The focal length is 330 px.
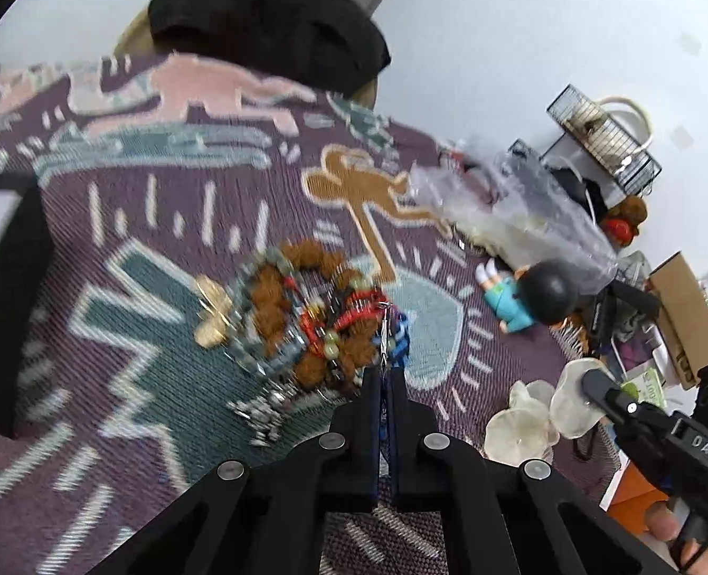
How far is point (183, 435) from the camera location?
0.425 ft

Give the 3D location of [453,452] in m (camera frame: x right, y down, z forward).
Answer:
(0.024, 0.041, 0.071)

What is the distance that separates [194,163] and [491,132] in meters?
0.893

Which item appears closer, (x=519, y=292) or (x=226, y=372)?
(x=226, y=372)

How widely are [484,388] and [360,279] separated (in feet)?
0.444

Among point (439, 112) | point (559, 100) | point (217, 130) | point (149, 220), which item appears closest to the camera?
point (149, 220)

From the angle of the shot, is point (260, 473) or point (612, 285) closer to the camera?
point (260, 473)

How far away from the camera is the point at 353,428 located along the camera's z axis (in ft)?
0.284

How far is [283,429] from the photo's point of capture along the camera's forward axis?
156 millimetres

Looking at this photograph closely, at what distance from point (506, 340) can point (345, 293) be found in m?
0.188

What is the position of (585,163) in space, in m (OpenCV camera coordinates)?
(0.571, -0.316, 0.619)

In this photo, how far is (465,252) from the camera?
352 millimetres

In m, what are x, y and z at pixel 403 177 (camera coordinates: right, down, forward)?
(0.060, -0.136, 0.384)

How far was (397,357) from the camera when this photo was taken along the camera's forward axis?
0.208 m

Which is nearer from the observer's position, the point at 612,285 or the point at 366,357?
the point at 366,357

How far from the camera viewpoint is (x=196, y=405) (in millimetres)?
142

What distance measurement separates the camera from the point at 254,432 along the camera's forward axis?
0.147m

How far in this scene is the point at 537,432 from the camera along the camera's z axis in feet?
0.632

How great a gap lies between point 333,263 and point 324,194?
0.097 metres

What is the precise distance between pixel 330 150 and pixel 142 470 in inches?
13.35

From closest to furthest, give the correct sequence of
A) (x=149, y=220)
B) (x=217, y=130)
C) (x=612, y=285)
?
(x=149, y=220), (x=217, y=130), (x=612, y=285)

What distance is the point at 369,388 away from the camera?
10.6 centimetres

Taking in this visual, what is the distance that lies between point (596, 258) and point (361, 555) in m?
0.381
